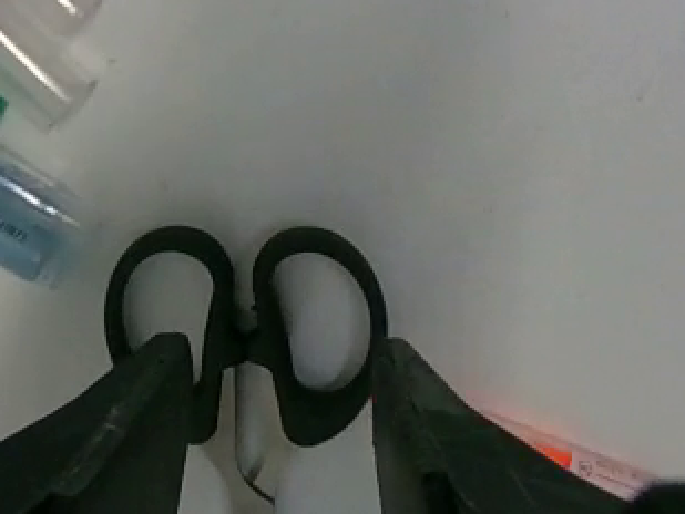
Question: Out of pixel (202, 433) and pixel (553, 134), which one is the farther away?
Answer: pixel (202, 433)

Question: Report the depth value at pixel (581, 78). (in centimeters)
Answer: 15.9

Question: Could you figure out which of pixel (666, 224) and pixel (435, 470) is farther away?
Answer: pixel (666, 224)

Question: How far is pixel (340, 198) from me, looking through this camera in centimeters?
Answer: 17.0

